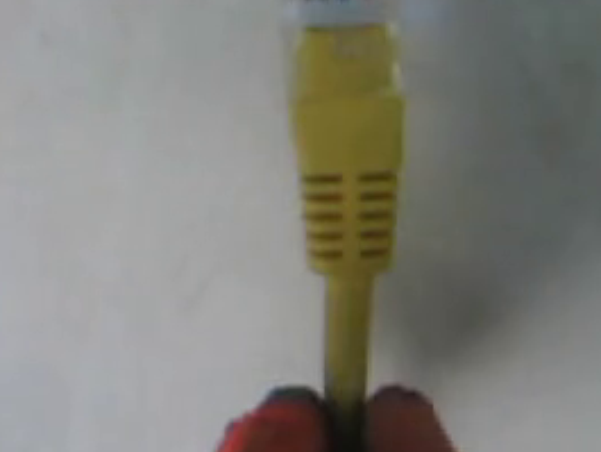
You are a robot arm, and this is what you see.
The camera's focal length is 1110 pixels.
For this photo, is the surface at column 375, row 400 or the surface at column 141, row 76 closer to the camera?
surface at column 375, row 400

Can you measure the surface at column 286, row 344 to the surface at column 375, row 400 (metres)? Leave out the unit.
0.033

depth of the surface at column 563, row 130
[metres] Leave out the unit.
0.136

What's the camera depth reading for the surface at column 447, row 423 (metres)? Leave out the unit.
0.142

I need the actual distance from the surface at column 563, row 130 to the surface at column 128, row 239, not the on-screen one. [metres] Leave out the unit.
0.057

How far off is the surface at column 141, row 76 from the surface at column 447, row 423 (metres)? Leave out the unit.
0.059

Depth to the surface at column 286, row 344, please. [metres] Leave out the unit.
0.144

